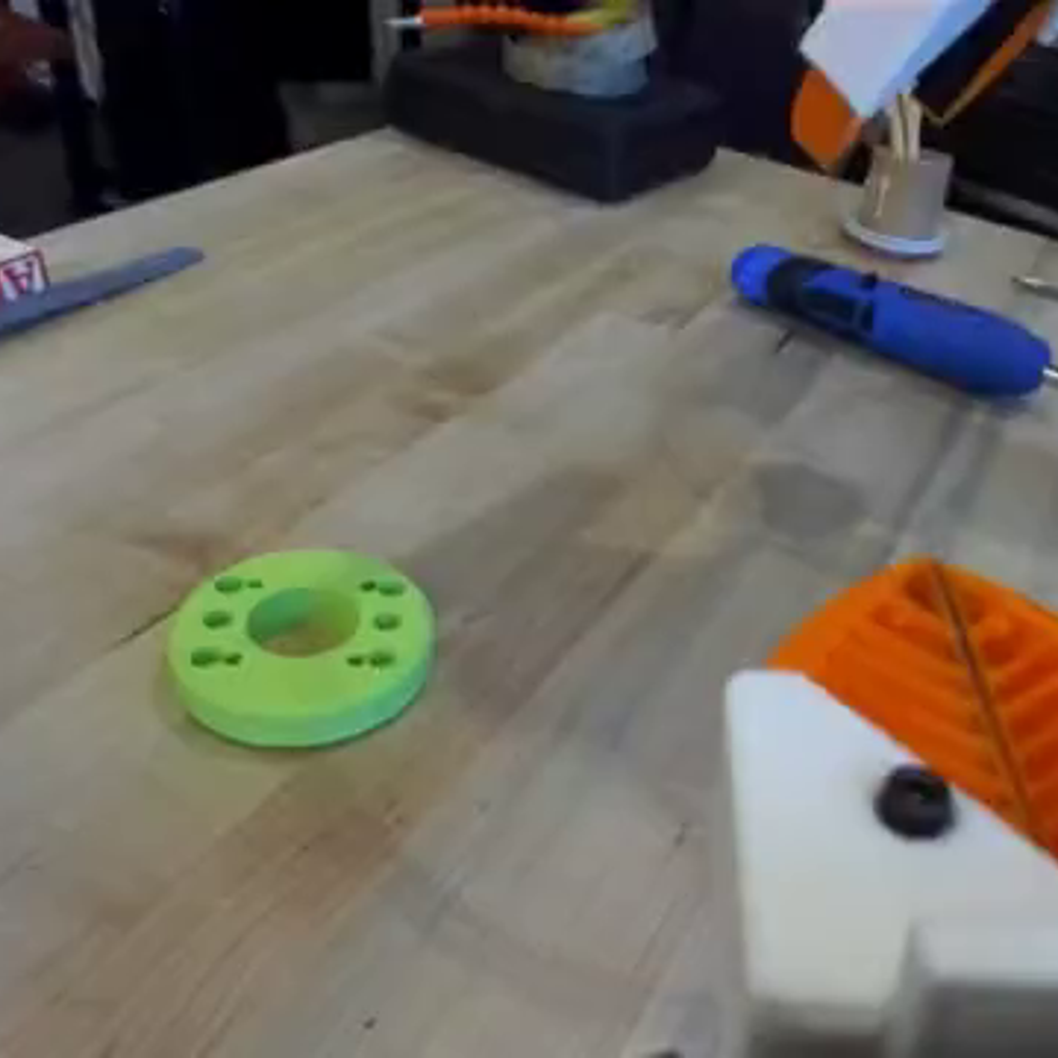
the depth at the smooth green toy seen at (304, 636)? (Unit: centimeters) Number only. 39.7
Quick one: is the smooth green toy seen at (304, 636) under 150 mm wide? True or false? True.
